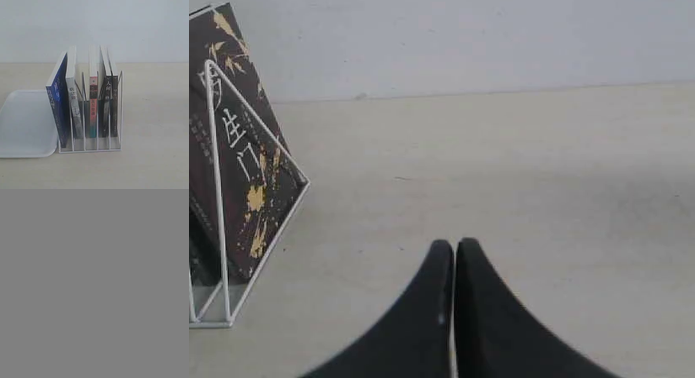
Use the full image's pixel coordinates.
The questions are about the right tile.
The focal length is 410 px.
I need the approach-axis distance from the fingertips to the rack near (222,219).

19.5 cm

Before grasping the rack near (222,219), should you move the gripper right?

nope

